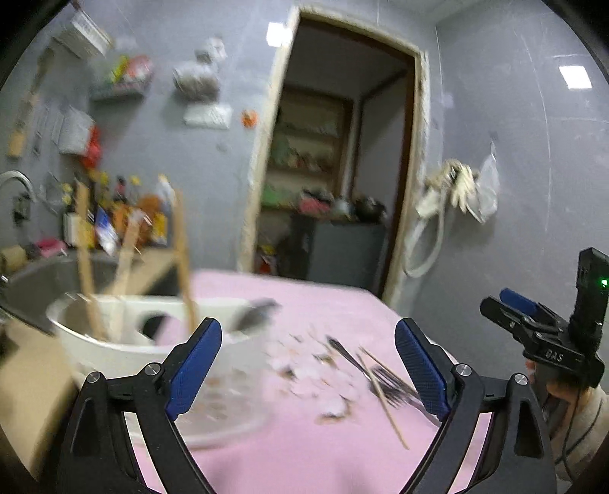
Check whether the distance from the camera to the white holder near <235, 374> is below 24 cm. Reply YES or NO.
YES
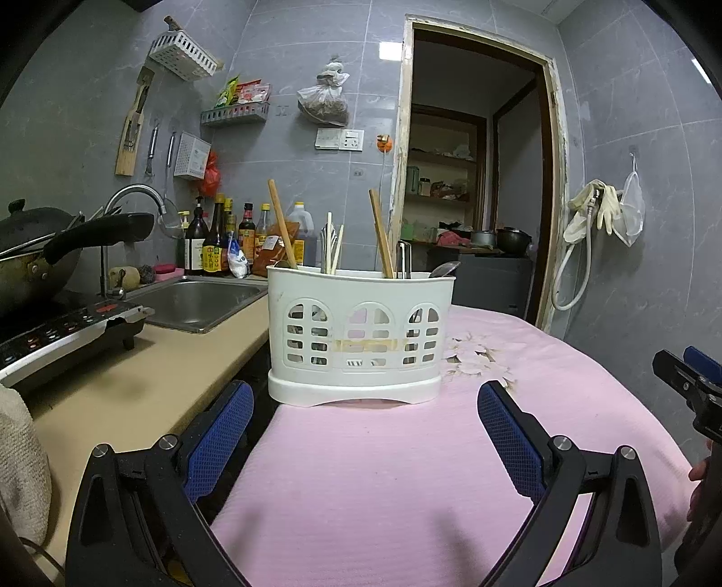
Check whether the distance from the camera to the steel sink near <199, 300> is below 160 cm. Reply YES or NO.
YES
